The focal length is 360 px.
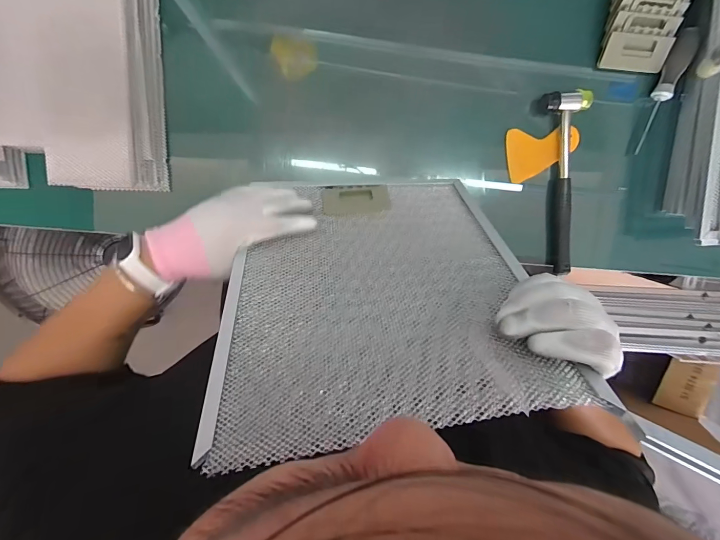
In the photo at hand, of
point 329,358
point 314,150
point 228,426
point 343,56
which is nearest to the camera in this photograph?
point 228,426

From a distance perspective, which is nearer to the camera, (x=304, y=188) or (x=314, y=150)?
(x=304, y=188)

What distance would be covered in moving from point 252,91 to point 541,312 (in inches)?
38.89

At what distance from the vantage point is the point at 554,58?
2.021ft

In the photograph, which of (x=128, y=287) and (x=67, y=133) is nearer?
(x=128, y=287)

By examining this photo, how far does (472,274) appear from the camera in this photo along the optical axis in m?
0.34

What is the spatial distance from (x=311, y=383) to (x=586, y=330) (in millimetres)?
198

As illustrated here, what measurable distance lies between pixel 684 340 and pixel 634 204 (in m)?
0.39

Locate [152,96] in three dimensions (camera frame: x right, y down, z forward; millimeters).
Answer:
(-254, -213, 436)

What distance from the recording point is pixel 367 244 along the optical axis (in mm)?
393

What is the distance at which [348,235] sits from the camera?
406mm

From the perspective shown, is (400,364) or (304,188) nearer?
(400,364)

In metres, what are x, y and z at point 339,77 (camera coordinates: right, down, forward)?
(-0.053, -0.503, 0.926)

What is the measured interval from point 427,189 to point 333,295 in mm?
214

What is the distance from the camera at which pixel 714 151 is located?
439 millimetres

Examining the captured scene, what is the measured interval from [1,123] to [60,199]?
0.11m

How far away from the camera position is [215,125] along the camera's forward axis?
37.85 inches

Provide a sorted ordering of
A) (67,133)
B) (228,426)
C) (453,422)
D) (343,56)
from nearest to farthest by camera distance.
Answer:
(453,422), (228,426), (67,133), (343,56)

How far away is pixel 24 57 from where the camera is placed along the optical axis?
1.361 feet

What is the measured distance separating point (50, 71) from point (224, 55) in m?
0.55

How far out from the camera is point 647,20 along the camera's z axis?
0.45m

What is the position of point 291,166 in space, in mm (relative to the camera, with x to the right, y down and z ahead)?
(-214, -323, 1112)

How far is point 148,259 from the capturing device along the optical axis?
351 millimetres
